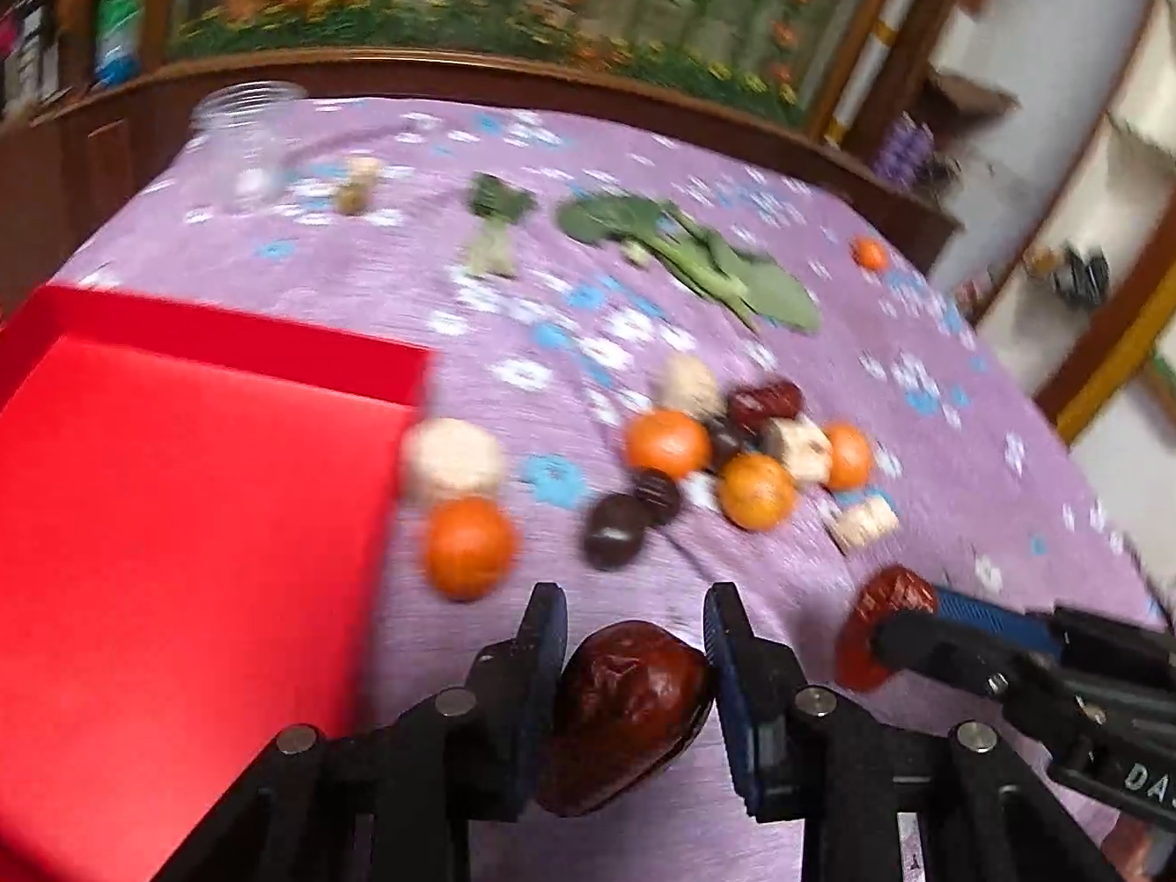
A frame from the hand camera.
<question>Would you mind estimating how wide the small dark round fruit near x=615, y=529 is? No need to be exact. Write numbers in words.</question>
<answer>Twenty-two millimetres.</answer>
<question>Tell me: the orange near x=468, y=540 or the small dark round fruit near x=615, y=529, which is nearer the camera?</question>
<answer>The orange.</answer>
